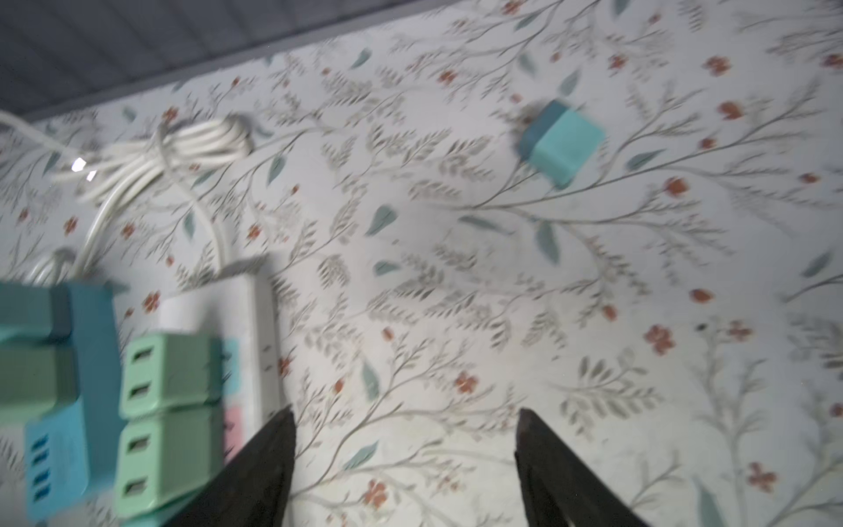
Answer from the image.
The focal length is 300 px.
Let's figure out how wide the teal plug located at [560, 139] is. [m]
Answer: 0.046 meters.
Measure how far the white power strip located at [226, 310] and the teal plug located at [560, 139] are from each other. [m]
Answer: 0.268 meters.
